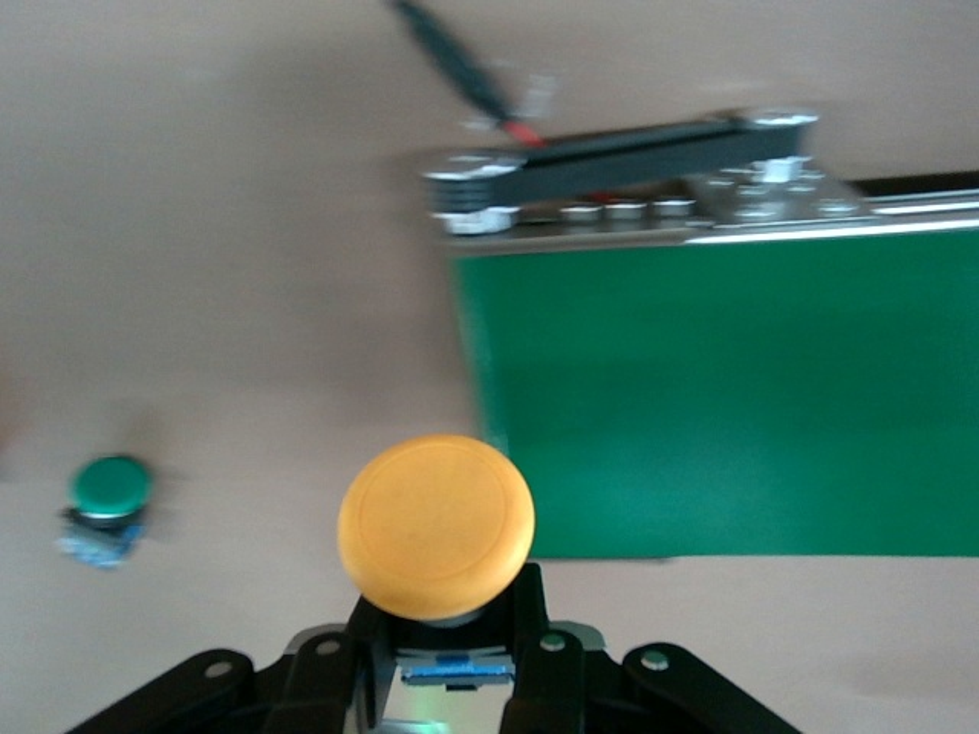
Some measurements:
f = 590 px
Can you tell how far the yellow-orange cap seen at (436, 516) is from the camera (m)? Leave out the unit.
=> 0.117
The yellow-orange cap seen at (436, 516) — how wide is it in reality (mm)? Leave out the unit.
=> 39
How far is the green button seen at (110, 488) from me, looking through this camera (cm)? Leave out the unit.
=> 34.1
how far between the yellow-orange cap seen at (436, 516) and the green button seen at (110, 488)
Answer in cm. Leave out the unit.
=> 31.0
